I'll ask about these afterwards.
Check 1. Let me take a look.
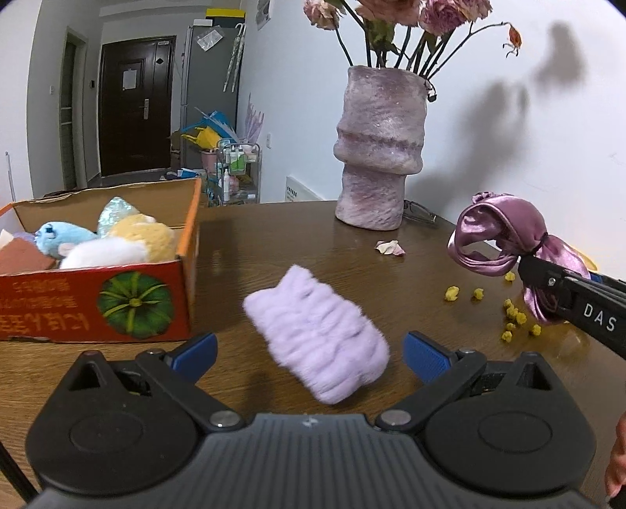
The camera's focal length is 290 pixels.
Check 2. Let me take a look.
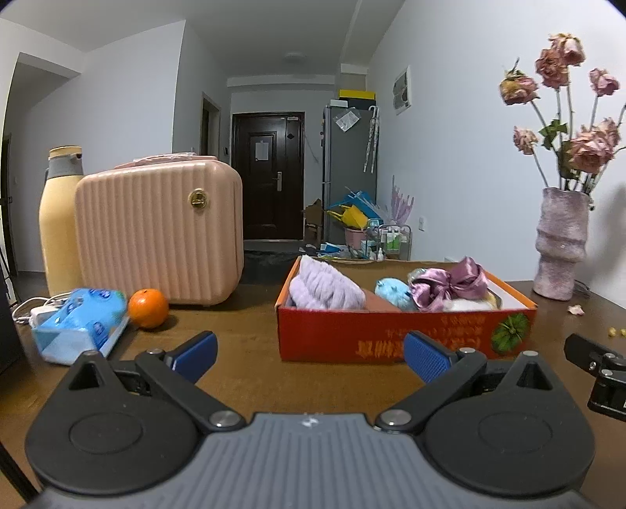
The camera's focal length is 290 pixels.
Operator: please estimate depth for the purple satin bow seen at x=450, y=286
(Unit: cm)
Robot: 38.4
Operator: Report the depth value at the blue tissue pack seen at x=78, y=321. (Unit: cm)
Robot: 26.1
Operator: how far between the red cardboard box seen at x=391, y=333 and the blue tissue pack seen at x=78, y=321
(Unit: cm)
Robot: 36.6
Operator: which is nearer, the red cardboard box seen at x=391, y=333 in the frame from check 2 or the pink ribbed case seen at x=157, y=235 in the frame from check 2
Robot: red cardboard box
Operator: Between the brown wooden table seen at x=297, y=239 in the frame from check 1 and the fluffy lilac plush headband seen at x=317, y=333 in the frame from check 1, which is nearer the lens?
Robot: fluffy lilac plush headband
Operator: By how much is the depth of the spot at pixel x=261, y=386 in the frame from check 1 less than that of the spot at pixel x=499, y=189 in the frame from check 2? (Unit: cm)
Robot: 82.3
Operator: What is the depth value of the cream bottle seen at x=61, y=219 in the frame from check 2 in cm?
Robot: 40.0
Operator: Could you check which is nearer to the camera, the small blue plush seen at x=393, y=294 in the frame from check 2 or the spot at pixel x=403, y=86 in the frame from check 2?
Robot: small blue plush seen at x=393, y=294 in the frame from check 2
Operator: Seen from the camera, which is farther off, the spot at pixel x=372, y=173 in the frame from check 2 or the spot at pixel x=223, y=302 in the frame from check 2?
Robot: spot at pixel x=372, y=173 in the frame from check 2
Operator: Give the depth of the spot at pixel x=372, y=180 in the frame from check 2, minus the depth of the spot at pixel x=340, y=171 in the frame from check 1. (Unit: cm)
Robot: 200.9
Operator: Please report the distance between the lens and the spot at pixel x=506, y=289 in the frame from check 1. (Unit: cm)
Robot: 31.8
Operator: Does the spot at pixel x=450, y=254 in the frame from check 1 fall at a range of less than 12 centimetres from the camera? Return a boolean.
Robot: false
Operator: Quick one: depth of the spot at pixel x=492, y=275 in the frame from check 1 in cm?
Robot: 17.4
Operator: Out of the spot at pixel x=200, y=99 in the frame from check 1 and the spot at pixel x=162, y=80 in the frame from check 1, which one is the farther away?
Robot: spot at pixel x=162, y=80 in the frame from check 1
